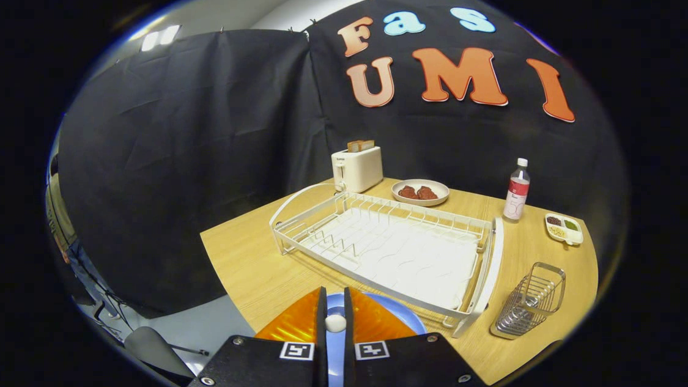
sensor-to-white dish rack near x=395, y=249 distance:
37.1 cm
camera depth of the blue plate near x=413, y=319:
19.5 cm
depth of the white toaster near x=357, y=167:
64.5 cm
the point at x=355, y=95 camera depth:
88.9 cm
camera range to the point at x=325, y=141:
108.0 cm
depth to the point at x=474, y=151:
60.0 cm
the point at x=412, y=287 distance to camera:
27.0 cm
